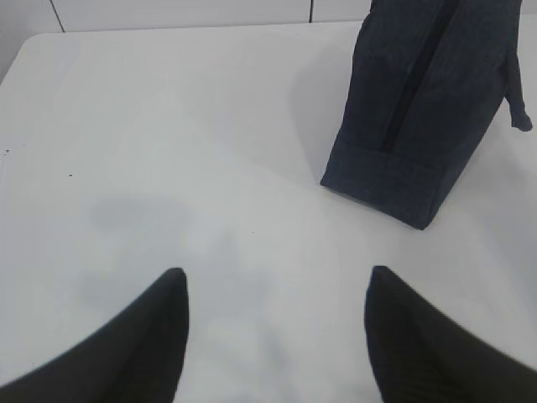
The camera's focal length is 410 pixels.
left or right the lunch bag at (429, 109): right
depth reading for the lunch bag at (429, 109) (inches): 13
